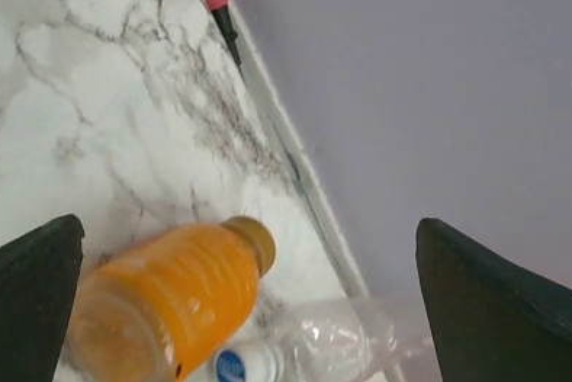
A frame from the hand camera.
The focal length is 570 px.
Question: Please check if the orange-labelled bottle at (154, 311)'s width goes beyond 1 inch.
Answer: yes

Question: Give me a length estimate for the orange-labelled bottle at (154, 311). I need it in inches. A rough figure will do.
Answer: I'd say 5 inches.

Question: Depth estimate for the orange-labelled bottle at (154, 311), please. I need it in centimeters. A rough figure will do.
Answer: Estimated at 24 centimeters.

